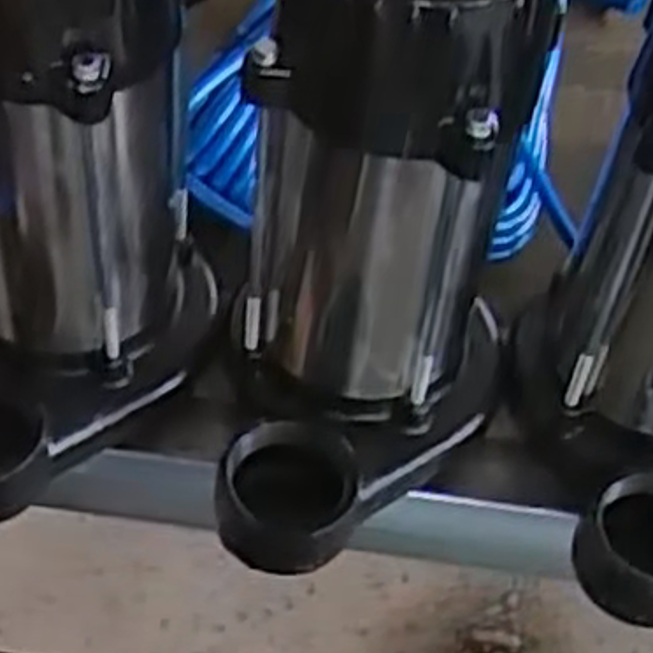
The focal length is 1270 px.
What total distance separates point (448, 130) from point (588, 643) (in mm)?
1107

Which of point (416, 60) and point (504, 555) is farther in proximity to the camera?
point (504, 555)

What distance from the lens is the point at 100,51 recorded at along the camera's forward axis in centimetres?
40.6

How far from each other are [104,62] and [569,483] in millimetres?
267

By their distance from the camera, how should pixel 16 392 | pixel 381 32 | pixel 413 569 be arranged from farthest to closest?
pixel 413 569, pixel 16 392, pixel 381 32

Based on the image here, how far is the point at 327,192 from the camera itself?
50.6cm

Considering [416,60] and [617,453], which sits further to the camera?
[617,453]

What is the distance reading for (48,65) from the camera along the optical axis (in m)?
0.410

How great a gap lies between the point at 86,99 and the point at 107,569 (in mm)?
1051

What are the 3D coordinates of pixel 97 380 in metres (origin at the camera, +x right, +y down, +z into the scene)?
(-0.095, 0.022, 0.526)

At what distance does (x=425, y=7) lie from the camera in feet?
1.256

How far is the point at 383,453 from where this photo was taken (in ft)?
1.719

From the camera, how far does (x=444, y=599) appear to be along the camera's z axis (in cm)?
139.1

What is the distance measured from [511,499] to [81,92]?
258 millimetres

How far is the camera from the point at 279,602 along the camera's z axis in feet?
4.592

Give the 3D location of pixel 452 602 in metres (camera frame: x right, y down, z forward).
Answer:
(0.137, 0.302, 1.392)

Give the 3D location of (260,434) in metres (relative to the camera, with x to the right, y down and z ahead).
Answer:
(-0.027, 0.044, 0.512)

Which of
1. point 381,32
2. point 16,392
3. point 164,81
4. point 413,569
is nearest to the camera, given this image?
point 381,32

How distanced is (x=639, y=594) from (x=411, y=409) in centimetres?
11.5

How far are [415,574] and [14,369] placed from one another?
3.116 ft

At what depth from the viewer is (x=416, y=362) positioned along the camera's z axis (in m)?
0.504

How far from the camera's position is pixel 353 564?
1.399m

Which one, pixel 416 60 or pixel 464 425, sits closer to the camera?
pixel 416 60
